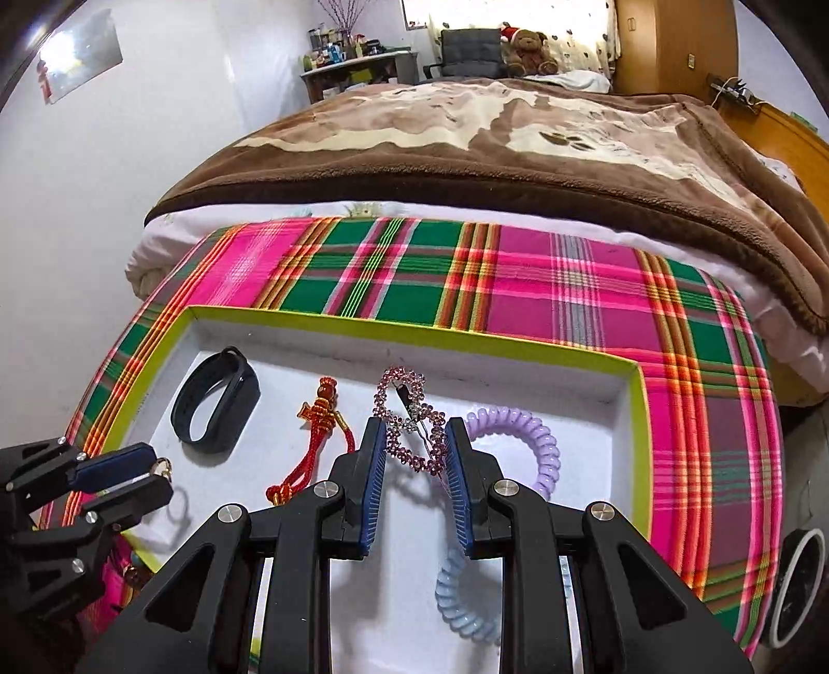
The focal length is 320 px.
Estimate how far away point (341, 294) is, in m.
0.213
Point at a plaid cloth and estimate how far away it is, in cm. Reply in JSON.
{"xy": [643, 307], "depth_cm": 16.7}
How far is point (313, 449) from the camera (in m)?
0.141
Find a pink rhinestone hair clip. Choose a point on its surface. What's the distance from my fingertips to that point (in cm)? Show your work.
Where the fingertips would meet: at (414, 436), depth ≈ 12.9 cm
Pink rhinestone hair clip: at (418, 410), depth ≈ 13.1 cm
Ahead = object depth − fingertip depth = 13.1 − 12.9 = 0.2 cm
Right of the fingertips ≈ 0.2 cm
Down from the fingertips ≈ -1.1 cm
Distance = √(ahead² + right² + down²) = √(0.2² + 0.2² + (-1.1)²) = 1.1 cm
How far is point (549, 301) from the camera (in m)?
0.183
